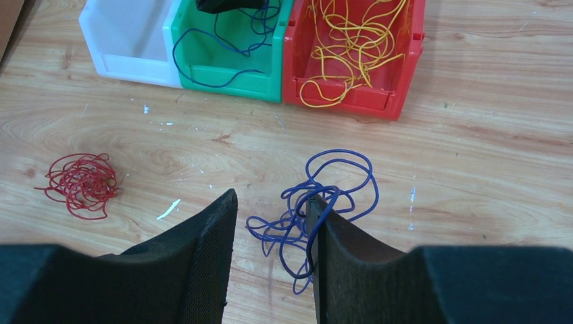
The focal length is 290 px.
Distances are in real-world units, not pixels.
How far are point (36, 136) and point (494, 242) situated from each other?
555 millimetres

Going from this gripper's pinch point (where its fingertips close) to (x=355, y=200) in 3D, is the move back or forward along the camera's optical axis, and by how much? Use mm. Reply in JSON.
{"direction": "forward", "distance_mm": 148}

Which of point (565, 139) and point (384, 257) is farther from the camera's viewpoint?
point (565, 139)

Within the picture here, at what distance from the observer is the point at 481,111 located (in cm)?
30.0

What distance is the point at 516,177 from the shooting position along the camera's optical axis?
0.909 feet

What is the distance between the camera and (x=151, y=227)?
0.33 meters

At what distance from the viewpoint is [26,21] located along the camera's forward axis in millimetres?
456

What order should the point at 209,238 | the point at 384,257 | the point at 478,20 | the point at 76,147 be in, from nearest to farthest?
the point at 384,257 < the point at 209,238 < the point at 478,20 < the point at 76,147

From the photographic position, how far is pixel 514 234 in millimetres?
264

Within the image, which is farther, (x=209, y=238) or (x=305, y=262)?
(x=305, y=262)

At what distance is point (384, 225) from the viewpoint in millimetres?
285

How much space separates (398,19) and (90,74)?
410 millimetres

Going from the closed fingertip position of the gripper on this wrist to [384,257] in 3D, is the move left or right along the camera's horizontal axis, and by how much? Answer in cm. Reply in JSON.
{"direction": "right", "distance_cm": 3.0}

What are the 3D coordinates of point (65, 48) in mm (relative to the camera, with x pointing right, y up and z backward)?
(-325, 166, -427)

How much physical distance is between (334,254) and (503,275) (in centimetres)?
4.3

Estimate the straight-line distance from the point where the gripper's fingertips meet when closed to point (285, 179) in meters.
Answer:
0.17

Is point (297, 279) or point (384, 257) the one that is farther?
point (297, 279)

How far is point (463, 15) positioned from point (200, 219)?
0.38 m

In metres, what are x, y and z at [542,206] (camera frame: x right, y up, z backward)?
(0.240, -0.043, -0.267)

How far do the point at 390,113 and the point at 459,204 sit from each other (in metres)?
0.11

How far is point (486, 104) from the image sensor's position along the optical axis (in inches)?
11.85

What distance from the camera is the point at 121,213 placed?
1.105ft

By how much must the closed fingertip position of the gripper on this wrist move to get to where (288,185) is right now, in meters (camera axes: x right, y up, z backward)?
(0.011, -0.008, -0.164)

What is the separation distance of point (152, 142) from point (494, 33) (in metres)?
0.42

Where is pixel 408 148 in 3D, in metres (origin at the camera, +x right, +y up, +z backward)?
(0.130, 0.012, -0.302)

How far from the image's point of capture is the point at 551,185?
0.27 metres

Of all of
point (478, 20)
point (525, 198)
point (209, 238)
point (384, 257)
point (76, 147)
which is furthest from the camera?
point (76, 147)
